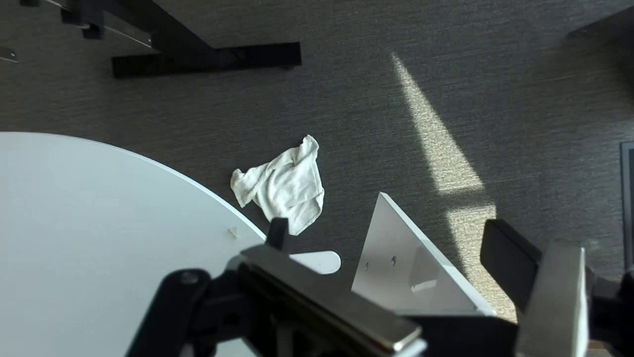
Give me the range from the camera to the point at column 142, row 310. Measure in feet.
1.9 feet or so.
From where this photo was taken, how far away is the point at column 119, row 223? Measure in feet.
Estimated at 1.8 feet.
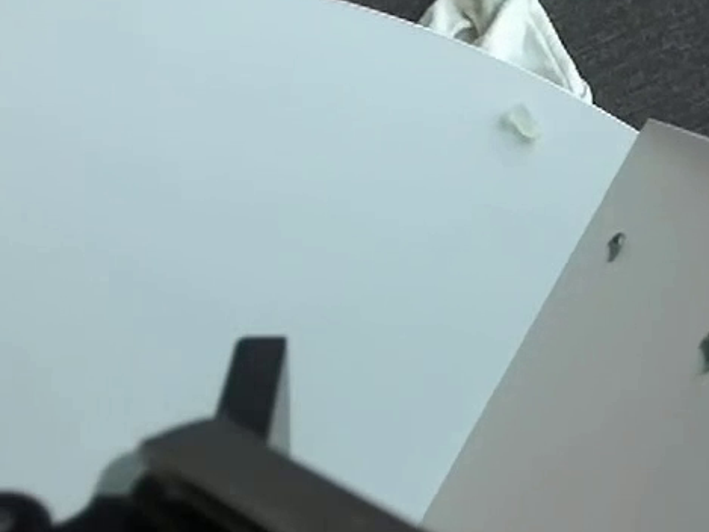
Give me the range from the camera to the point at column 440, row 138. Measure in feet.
1.7 feet or so.
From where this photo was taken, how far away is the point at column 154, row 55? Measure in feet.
Estimated at 1.6 feet.
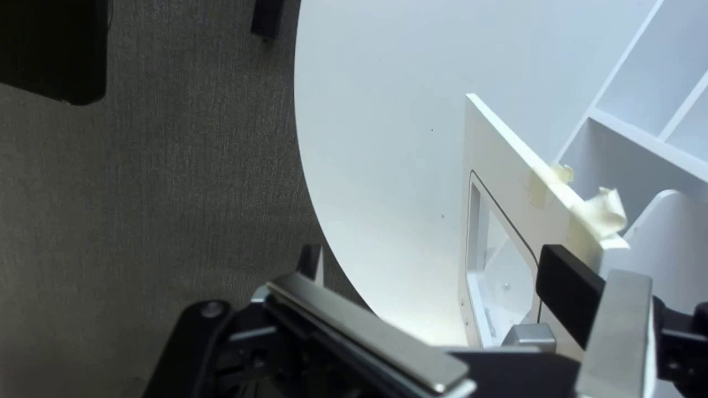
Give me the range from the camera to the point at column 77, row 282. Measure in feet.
5.9 feet or so.
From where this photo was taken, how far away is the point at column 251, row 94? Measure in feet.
Estimated at 4.4 feet.
